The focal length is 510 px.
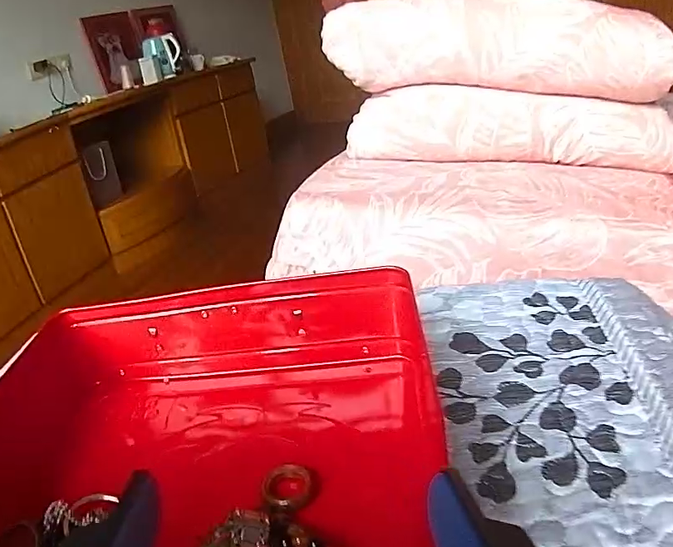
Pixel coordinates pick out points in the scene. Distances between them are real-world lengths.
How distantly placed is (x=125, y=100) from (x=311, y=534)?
2.021 metres

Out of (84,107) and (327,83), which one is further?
(327,83)

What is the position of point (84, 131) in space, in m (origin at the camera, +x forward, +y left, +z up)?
(1.859, 1.010, 0.612)

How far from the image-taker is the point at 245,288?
1.035 feet

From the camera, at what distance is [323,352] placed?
33.2 centimetres

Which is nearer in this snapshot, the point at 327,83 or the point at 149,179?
the point at 149,179

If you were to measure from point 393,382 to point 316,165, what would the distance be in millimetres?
2619

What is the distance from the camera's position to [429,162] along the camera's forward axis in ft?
3.002

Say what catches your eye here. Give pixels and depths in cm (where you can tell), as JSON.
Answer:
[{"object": "bed", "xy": [543, 227], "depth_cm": 68.4}, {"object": "ring", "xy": [289, 488]}]

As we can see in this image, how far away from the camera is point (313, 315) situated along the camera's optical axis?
321 millimetres

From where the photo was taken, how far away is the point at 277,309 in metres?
0.320

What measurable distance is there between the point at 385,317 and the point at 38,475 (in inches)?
9.63

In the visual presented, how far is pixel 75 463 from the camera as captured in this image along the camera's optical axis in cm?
28.2

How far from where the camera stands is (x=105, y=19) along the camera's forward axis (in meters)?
2.291

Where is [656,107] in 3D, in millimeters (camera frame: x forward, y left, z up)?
(771, -588, 323)

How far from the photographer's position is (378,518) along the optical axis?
224 mm

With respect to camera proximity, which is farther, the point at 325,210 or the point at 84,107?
the point at 84,107

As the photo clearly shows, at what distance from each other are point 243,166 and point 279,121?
1359 mm
